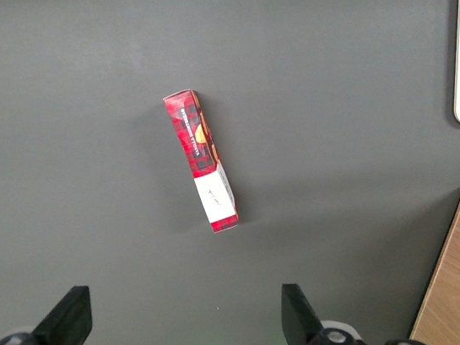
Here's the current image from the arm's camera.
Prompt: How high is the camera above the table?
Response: The camera is at 57.0cm.

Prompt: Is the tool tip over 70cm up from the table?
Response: no

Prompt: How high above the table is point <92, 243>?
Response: Its height is 0.0cm.

